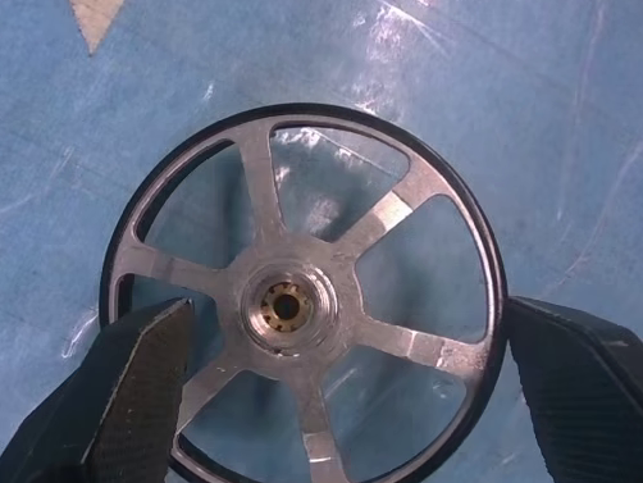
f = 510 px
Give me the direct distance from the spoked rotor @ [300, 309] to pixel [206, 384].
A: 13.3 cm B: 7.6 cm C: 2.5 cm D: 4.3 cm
C
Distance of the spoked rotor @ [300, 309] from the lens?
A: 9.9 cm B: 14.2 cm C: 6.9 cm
A
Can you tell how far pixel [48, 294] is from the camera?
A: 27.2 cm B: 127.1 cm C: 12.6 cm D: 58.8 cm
C
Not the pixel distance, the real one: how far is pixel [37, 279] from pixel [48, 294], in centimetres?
0.5 cm
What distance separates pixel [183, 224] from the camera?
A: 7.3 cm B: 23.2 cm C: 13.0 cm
C
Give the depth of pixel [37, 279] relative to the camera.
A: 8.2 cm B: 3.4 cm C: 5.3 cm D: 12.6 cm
D
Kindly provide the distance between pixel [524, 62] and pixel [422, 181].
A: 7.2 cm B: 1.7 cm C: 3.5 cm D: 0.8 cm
A
